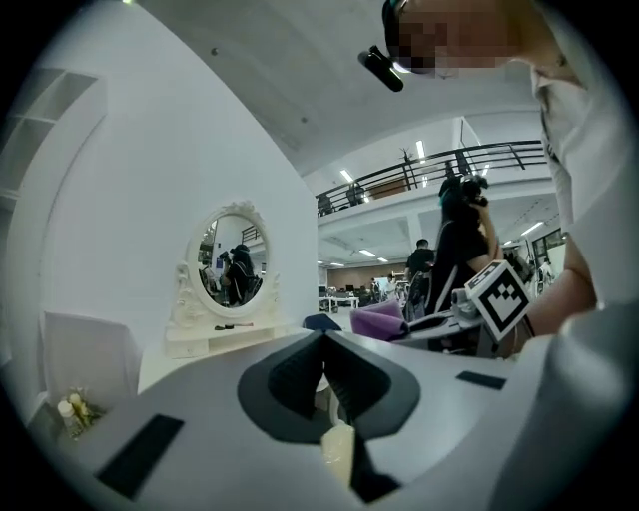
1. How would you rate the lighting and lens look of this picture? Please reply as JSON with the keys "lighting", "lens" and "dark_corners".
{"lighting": "bright indoor lighting", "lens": "fisheye with strong distortion", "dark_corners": true}
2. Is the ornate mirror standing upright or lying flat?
Standing upright
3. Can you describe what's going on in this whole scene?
A wide fisheye view looks over a gripper's dark jaws into a bright, white-walled indoor space with an ornate white mirror standing near the wall. A person with a blurred-out face and a device on their head leans in at the right, close to a cube printed with a black-and-white marker pattern. Behind them are other people, desks and an upper level with a dark railing.
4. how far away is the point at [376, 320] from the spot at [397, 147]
roughly 4.98 m
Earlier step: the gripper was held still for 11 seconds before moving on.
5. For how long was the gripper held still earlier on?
It was held still for 11 seconds.
